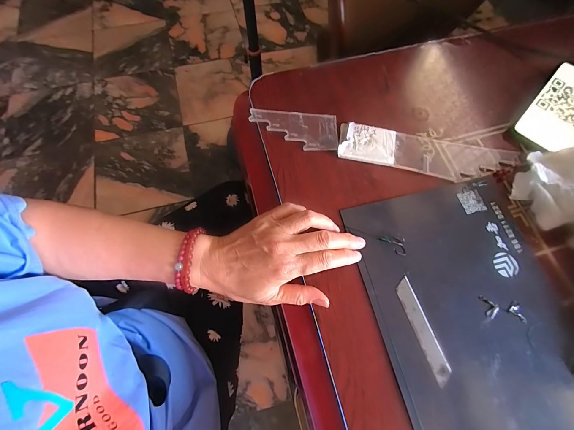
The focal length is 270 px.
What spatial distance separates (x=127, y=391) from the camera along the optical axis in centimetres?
27.8

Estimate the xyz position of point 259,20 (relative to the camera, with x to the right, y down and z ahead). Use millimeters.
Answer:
(-183, -1290, 1774)

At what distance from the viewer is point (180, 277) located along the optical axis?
0.920ft

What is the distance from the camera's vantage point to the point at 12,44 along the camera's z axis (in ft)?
5.20

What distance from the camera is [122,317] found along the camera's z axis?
383mm

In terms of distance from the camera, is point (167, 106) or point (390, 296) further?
point (167, 106)

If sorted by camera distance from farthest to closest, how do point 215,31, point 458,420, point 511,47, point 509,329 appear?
point 215,31
point 511,47
point 509,329
point 458,420

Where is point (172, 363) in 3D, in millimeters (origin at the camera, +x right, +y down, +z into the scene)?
(-163, 212, 387)

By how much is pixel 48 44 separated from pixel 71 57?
237 mm

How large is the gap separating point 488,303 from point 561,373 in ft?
0.29

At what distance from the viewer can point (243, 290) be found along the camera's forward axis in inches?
10.95

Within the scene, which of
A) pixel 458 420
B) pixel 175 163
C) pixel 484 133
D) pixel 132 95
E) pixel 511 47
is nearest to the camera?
pixel 458 420

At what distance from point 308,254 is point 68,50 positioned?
2.15m

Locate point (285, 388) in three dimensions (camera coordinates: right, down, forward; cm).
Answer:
(-0.6, 59.6, 93.3)

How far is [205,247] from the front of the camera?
0.29 meters

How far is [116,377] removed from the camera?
28.3 centimetres

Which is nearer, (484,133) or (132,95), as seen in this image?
(484,133)

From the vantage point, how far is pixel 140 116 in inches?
54.72

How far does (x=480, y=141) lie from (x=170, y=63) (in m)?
1.73

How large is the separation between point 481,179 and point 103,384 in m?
0.49

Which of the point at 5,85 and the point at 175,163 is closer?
the point at 175,163

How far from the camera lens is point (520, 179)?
342 millimetres

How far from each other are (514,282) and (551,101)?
0.959 feet
